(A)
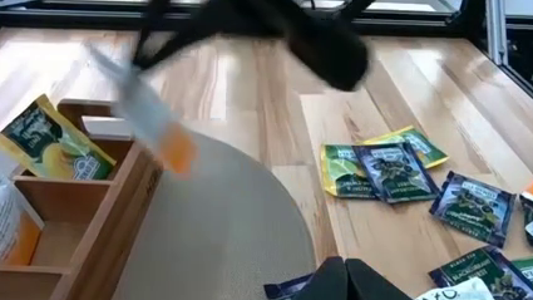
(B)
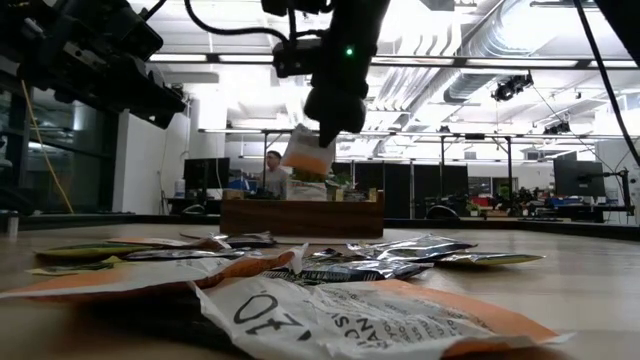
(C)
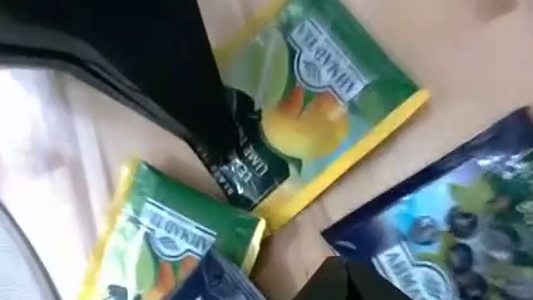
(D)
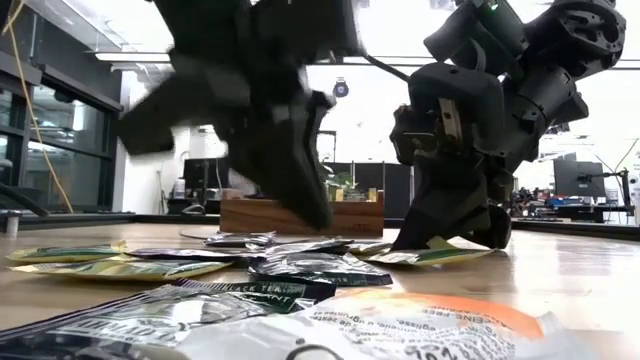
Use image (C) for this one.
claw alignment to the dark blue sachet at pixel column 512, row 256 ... Right 46mm, then up 4mm.
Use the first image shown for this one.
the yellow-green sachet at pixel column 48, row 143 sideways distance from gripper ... Left 209mm.
